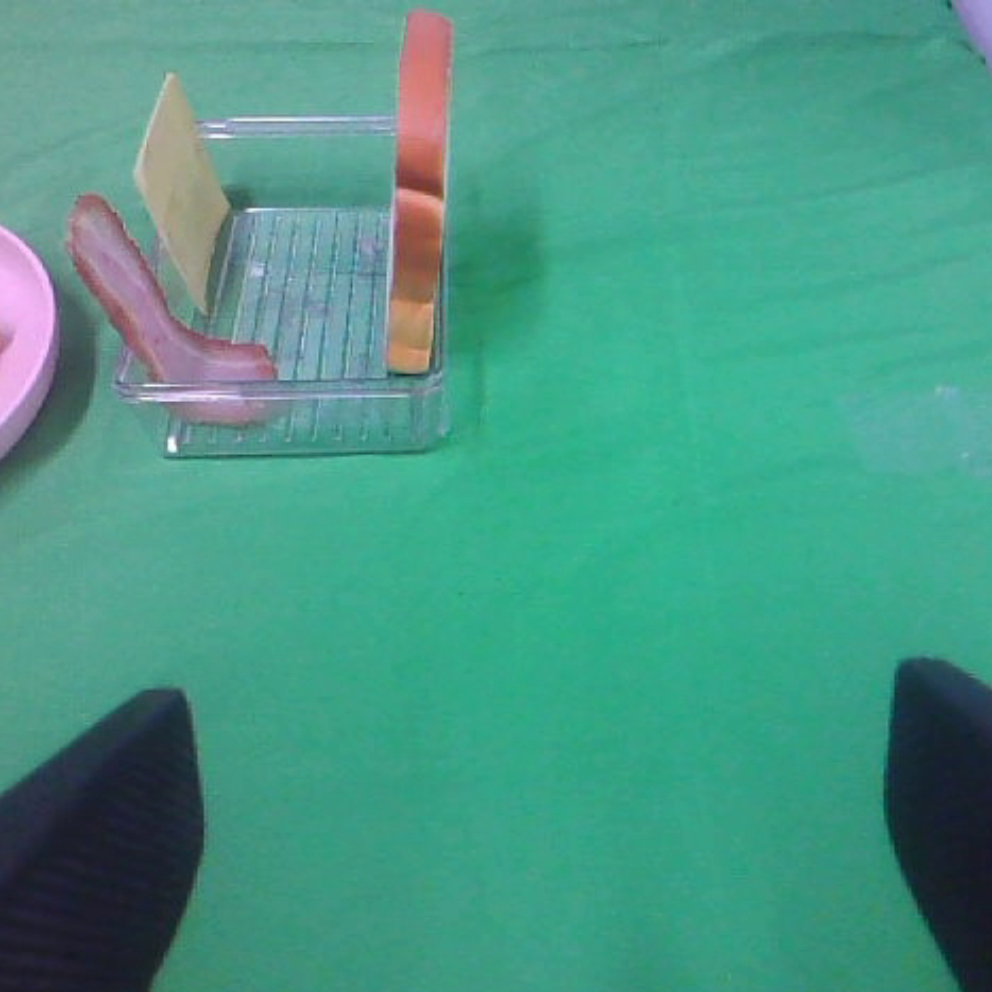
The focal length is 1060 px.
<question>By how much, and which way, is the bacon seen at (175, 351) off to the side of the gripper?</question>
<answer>Left: 141 mm</answer>
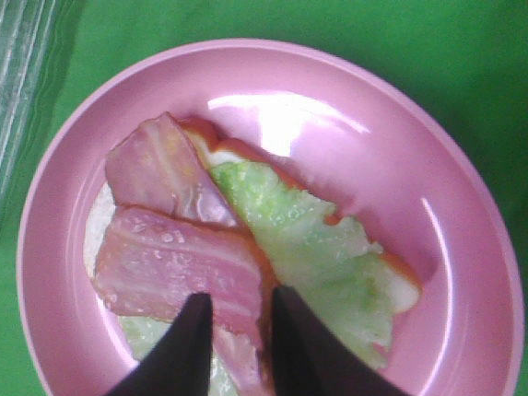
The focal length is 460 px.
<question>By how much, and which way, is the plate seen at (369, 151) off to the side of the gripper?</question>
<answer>Right: 57 mm</answer>
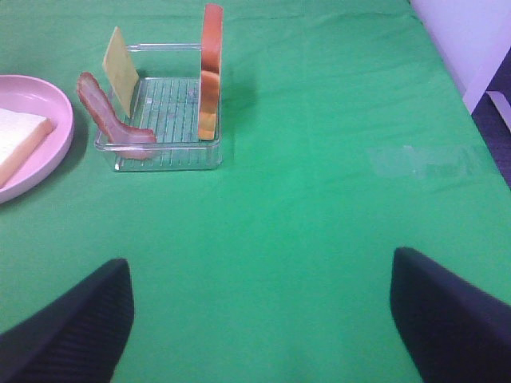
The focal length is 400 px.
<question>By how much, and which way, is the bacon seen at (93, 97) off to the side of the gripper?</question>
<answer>Left: 159 mm</answer>
